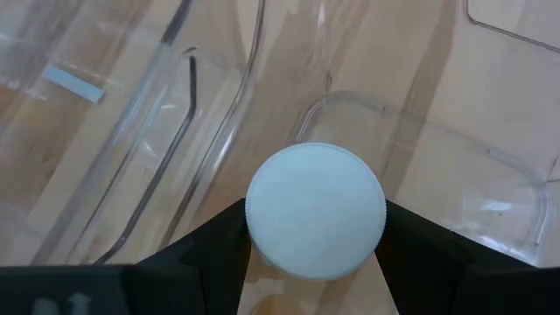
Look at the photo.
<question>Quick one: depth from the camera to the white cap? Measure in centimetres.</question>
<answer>roughly 8.8cm</answer>
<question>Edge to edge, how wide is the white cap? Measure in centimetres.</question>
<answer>roughly 4.2cm</answer>
